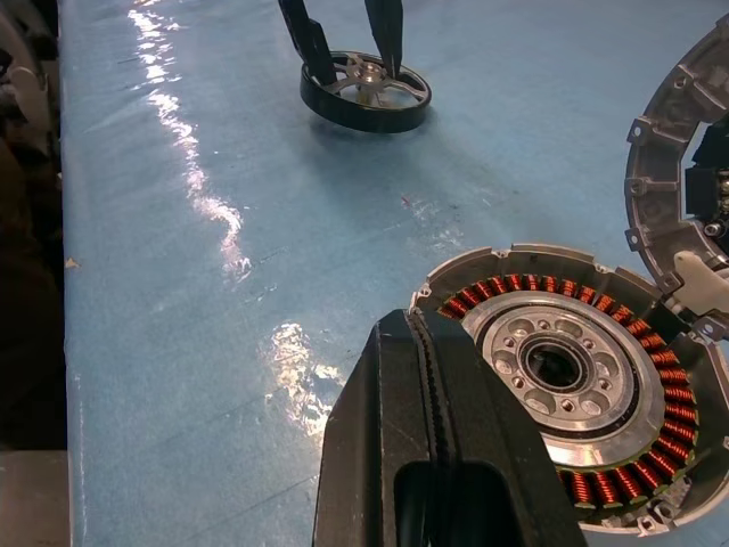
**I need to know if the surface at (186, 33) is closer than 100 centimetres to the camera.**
yep

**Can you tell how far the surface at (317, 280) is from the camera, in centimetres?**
around 20.1 centimetres

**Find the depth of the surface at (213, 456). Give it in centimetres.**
around 14.8 centimetres

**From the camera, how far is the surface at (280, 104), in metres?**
around 0.322 metres

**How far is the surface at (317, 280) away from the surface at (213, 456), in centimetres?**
around 8.3 centimetres

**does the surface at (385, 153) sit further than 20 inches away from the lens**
nope

